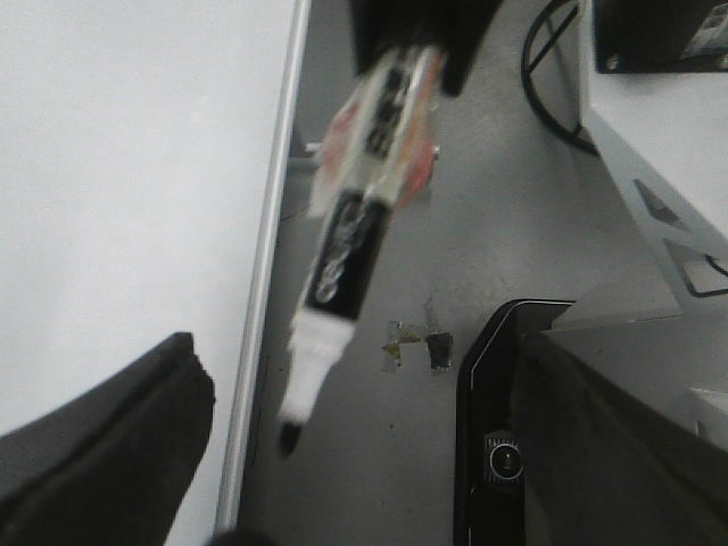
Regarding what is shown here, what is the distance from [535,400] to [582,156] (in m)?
1.23

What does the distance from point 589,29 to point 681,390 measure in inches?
13.66

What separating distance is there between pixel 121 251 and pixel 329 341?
266 millimetres

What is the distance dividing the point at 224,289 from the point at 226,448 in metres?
0.11

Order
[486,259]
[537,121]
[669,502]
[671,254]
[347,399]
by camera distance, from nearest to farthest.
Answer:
[669,502] → [671,254] → [347,399] → [486,259] → [537,121]

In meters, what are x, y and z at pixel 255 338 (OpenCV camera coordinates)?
(-0.085, 0.070, 0.430)

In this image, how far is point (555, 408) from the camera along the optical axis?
9.5cm

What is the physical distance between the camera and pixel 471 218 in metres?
1.20

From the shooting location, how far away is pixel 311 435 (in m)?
1.07

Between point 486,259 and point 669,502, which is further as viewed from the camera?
point 486,259

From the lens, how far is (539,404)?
10.1 cm

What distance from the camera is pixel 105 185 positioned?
1.138 ft

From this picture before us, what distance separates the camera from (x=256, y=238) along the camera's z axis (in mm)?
446

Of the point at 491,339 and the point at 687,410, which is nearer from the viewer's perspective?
the point at 687,410

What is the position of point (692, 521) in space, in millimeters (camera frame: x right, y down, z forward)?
(36, 30, 62)

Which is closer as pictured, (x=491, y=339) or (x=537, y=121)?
(x=491, y=339)

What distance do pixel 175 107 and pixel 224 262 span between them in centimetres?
11.6

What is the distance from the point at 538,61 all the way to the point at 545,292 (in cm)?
55.6

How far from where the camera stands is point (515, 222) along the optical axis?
118.8 centimetres

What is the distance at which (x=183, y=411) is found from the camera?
95mm

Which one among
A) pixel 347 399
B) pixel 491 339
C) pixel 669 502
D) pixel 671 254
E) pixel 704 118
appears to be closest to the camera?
pixel 669 502

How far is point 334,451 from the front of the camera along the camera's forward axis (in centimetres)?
105.8

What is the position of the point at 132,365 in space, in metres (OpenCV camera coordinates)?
(-0.038, 0.019, 0.091)
